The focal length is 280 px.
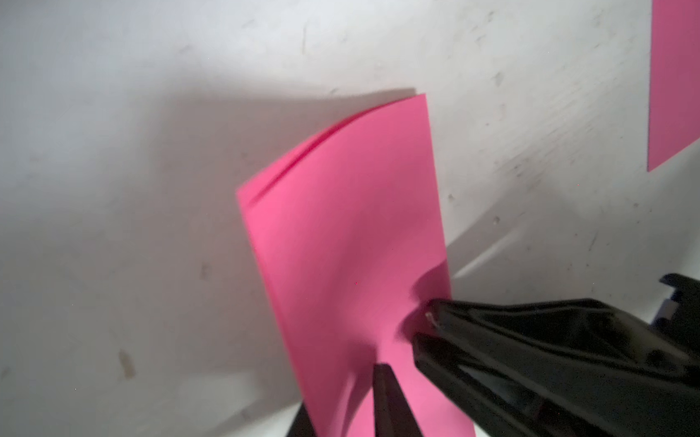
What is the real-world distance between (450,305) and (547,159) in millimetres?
66

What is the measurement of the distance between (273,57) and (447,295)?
0.304ft

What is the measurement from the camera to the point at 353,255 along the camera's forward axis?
8.6 cm

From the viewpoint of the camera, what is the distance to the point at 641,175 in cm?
13.1

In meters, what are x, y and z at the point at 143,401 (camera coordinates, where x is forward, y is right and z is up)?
(0.078, -0.057, -0.047)

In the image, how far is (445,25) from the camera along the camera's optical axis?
0.268ft

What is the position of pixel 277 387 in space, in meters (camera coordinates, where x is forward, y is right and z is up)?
(0.091, -0.024, -0.051)

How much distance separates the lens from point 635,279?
0.496 feet

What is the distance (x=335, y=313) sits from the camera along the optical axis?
8.6cm

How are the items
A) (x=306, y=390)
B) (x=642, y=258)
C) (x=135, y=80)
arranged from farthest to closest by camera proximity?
(x=642, y=258)
(x=306, y=390)
(x=135, y=80)

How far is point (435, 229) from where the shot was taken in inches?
3.77

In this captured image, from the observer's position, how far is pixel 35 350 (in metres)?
0.07

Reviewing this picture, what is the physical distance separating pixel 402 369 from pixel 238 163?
88 mm

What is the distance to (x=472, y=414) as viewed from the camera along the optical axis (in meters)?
0.09

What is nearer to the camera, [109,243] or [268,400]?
[109,243]

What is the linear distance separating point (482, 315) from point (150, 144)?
11.0 centimetres

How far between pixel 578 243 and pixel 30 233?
0.19 meters

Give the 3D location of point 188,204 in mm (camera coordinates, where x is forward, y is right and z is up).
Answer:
(70, -40, 3)

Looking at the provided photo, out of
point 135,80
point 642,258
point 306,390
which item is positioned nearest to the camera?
point 135,80

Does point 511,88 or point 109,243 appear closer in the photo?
point 109,243

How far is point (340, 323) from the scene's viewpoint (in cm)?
8.8

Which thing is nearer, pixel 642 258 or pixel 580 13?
pixel 580 13

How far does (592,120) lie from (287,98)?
12.2 cm
